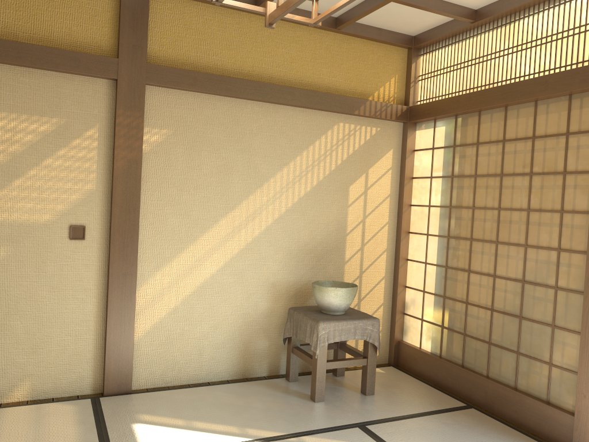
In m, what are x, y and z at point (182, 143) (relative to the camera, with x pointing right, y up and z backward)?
(-0.84, 0.58, -3.82)

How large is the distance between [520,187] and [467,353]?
135cm

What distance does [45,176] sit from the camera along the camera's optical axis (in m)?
3.44

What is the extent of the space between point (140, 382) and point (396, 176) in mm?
2768

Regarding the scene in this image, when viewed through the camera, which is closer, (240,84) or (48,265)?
(48,265)

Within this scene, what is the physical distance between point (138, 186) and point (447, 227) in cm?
247

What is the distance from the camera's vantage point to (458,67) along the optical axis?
4.19 metres

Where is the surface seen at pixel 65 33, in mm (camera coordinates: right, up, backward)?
(-1545, 1262, -3438)

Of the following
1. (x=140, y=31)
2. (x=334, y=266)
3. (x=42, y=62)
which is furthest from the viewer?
(x=334, y=266)

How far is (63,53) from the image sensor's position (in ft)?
11.1

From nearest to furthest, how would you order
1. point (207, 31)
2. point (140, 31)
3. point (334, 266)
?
1. point (140, 31)
2. point (207, 31)
3. point (334, 266)

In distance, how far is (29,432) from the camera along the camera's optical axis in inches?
118

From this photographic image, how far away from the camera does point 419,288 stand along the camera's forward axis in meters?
4.54

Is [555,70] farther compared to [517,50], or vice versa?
[517,50]

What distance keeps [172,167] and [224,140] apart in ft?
1.49

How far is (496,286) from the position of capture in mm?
3757

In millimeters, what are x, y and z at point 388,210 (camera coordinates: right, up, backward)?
(860, 92, -4663)

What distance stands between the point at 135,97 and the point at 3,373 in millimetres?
2058

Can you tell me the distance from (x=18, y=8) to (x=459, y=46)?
3.27 m

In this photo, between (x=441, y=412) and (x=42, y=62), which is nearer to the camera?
(x=42, y=62)

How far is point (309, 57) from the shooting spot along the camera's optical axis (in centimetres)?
423

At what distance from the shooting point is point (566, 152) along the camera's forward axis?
3281mm

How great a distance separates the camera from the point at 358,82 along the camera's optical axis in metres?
4.45
